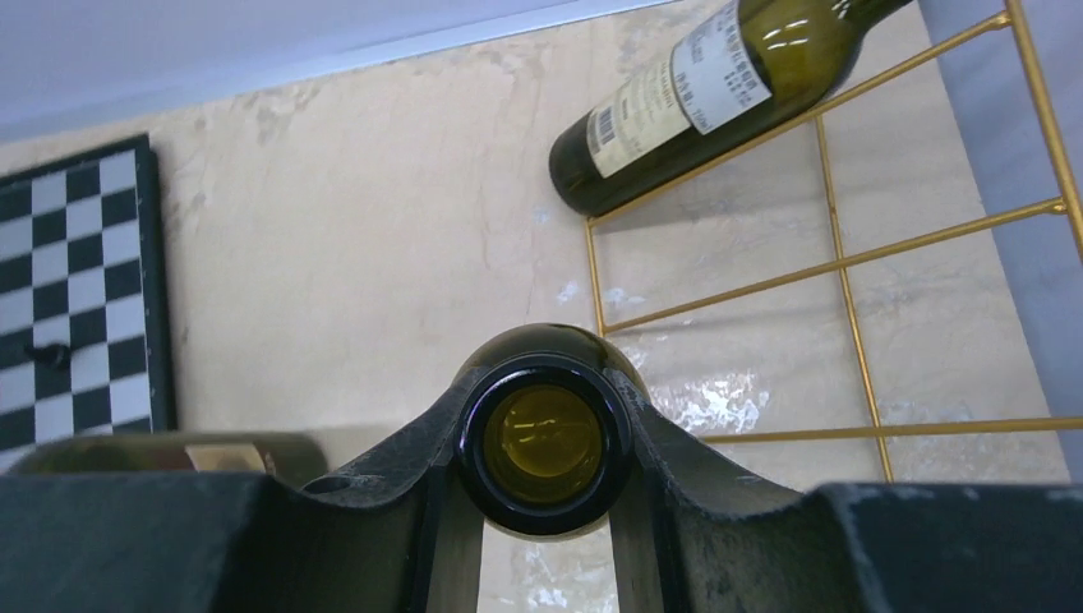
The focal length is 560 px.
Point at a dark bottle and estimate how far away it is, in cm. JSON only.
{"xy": [543, 441], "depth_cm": 11.0}
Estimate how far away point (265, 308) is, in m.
0.485
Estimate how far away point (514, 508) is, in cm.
10.0
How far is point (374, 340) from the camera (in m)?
0.465
